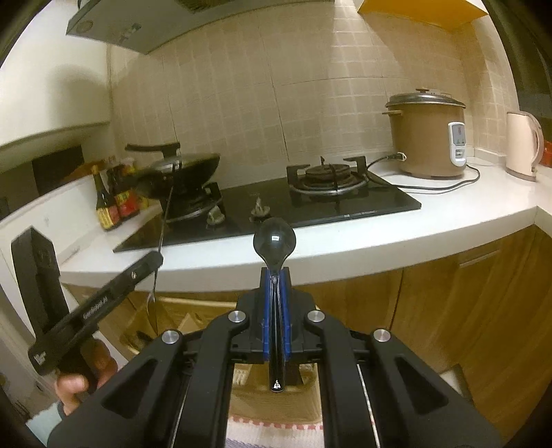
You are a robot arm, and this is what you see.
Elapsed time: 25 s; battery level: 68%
Checking: how far is the spot at x=412, y=228 from my camera right now, in inches? Format: JSON

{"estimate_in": 10.9}

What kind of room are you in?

You are in a kitchen with a white countertop and wooden cabinets.

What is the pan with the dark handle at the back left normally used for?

Frying or cooking food

Which object lies further away from the lens, the sauce bottles at pixel x=114, y=203 or the spot at x=370, y=248? Format: JSON

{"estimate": "sauce bottles at pixel x=114, y=203"}

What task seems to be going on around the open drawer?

Handling utensils at the drawer

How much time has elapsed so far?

25 seconds

